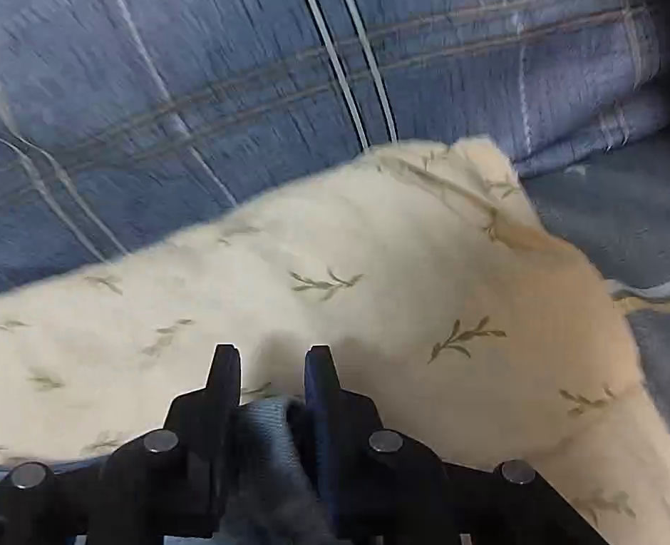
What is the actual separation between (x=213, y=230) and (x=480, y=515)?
162 mm

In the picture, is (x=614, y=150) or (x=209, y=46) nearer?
(x=209, y=46)

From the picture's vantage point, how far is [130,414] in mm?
156

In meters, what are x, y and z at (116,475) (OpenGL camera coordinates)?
(-0.037, -0.037, -0.065)

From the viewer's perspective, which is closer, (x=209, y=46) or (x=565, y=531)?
(x=565, y=531)

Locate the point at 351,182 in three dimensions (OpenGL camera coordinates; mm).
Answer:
(7, 38, -184)

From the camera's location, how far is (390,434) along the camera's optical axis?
0.085 metres

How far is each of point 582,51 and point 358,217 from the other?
0.154 m

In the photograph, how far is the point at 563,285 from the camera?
0.455 feet

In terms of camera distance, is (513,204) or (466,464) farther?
(513,204)

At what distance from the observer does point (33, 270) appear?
0.674ft

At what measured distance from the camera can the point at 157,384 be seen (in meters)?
0.159

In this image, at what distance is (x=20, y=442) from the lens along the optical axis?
16.0 centimetres

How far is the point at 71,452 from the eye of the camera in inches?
6.03

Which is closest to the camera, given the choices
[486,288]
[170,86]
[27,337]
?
[486,288]

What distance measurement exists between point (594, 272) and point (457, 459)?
0.079 m

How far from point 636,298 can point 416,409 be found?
4.13 inches

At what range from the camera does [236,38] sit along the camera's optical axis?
16.1 centimetres

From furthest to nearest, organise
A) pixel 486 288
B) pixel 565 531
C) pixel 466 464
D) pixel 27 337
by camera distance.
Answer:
pixel 27 337 > pixel 486 288 > pixel 466 464 > pixel 565 531

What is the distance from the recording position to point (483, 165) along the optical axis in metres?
0.171

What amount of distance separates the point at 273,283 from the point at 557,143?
0.176 m

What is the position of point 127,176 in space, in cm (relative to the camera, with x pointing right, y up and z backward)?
(-9.7, 4.5, -18.6)

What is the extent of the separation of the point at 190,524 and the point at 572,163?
0.819ft
